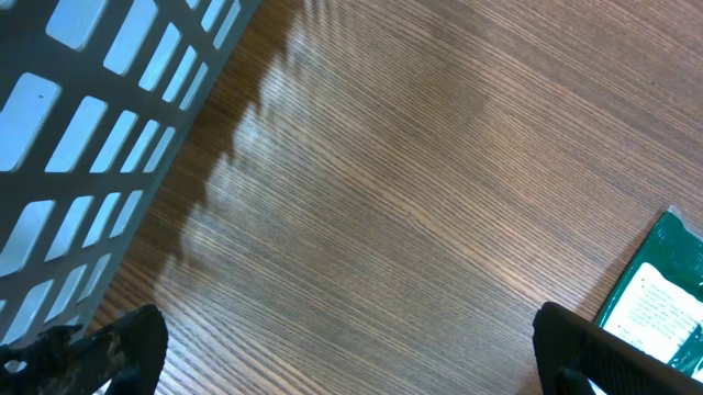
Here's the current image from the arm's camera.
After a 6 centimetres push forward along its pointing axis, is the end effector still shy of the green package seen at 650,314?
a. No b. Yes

b.

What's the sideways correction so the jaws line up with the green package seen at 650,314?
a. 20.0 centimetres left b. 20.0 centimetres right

b.

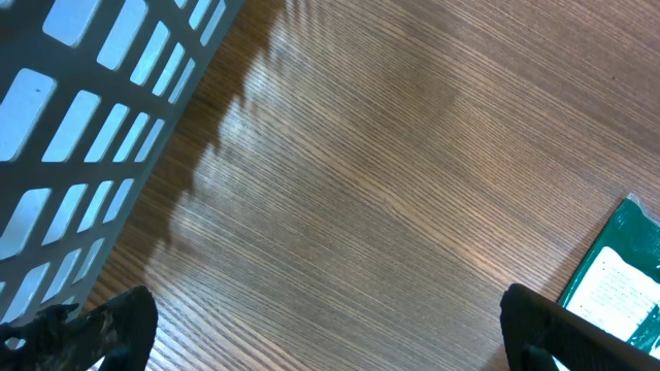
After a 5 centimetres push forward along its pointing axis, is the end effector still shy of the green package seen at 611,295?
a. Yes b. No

a.

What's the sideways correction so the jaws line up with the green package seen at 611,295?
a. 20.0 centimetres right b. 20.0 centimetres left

a.

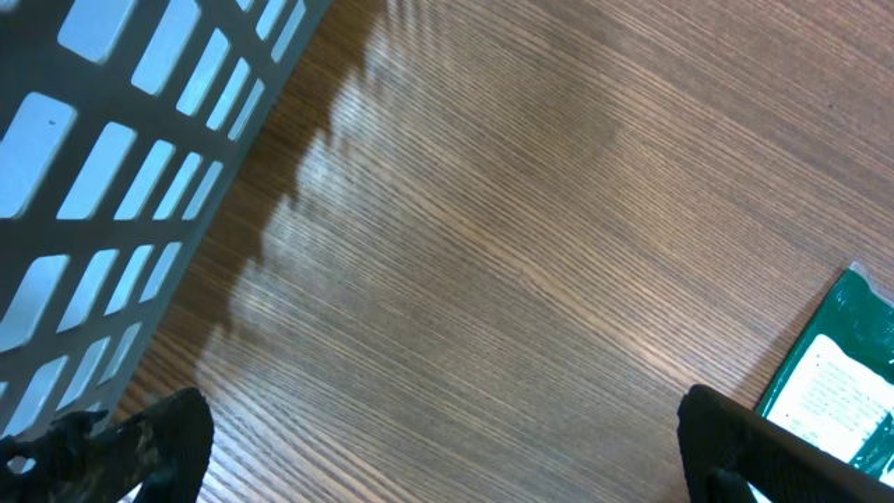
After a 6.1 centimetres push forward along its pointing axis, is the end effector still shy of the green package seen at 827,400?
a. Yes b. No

a.

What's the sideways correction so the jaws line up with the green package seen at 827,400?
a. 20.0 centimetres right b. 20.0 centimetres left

a.

